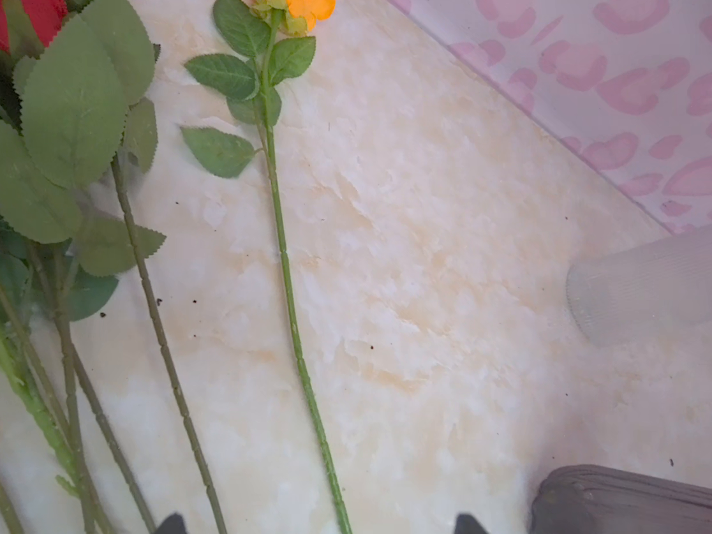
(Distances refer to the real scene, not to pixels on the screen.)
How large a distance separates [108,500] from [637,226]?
2.129 feet

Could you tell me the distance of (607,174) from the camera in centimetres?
63.3

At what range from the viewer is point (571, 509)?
1.056ft

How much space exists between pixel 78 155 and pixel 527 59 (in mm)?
488

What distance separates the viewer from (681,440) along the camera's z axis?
49.6 cm

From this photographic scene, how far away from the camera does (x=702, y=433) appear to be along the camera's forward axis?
1.728ft

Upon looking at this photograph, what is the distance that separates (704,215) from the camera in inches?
26.15

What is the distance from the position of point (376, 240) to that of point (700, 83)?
425 mm

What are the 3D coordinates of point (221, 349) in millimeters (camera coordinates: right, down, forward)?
(-82, 47, 248)

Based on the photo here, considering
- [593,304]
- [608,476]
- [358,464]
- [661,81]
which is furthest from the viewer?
[661,81]

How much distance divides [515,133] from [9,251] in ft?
1.58

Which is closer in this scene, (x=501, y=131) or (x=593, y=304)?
(x=593, y=304)

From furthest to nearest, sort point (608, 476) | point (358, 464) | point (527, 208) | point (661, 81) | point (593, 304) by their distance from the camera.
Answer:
point (661, 81)
point (527, 208)
point (593, 304)
point (608, 476)
point (358, 464)

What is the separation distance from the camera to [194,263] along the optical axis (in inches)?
10.06

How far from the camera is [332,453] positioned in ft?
0.87

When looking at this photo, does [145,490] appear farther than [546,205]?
No

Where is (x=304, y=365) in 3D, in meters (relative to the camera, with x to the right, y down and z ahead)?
(-0.034, 0.059, 0.268)

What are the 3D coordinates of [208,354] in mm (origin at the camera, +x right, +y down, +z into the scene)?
(-88, 49, 243)

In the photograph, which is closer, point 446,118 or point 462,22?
point 446,118

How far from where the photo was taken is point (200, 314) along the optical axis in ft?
0.81

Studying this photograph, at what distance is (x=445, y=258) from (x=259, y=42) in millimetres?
218

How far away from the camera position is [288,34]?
33.9 centimetres

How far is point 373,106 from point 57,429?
32.8 cm
